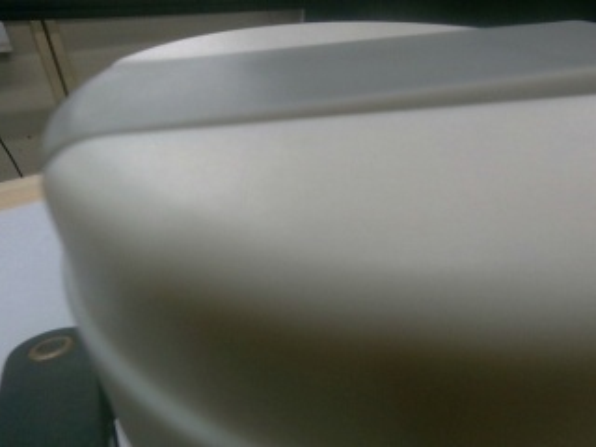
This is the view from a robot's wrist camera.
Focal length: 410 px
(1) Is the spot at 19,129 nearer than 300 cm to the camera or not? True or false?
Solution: true
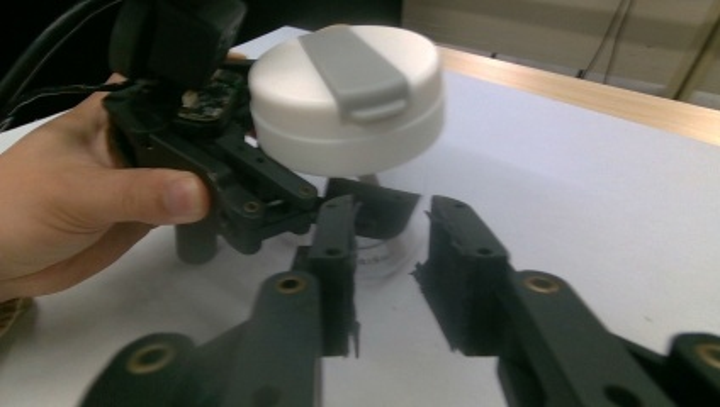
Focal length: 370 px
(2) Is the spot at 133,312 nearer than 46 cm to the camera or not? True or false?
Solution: true
